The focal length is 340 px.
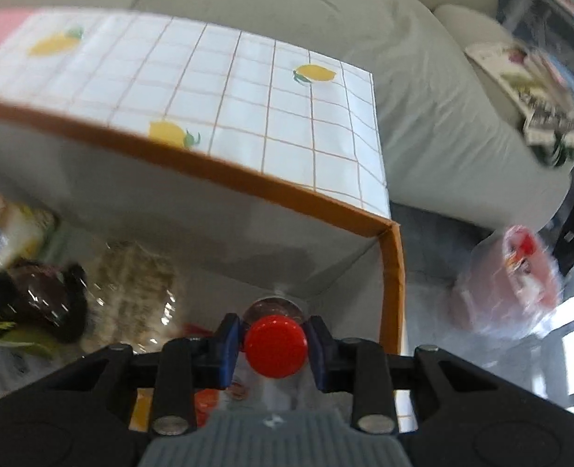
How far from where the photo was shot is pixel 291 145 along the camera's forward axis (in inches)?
12.91

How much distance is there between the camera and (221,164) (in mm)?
148

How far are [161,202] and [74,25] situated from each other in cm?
36.5

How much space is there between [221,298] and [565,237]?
1.062m

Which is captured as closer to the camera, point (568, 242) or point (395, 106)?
point (395, 106)

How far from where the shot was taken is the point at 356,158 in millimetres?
356

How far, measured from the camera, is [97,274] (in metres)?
0.188

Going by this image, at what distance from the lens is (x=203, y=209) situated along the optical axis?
174 mm

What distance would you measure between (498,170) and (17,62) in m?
0.820

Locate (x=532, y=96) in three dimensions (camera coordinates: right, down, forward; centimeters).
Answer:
(55.6, -31.1, 60.2)

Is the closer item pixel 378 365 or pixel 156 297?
pixel 378 365

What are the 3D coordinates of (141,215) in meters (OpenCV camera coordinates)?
(-0.083, -0.011, 0.188)

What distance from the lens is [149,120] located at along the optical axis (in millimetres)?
290

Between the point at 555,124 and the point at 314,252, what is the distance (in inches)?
29.66

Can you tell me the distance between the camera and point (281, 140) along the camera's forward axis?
1.075 feet

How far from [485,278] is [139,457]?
0.754 m

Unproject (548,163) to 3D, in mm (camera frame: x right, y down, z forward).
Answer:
(586, -160, 610)

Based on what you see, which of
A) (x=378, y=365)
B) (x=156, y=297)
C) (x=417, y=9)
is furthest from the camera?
(x=417, y=9)

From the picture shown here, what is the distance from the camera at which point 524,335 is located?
0.564 m

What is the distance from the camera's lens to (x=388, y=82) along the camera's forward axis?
51.6 centimetres

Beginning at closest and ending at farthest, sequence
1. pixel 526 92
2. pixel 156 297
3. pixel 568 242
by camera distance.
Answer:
pixel 156 297, pixel 526 92, pixel 568 242

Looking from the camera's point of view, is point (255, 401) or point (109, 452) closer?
point (109, 452)

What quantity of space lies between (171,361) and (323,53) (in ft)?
1.616
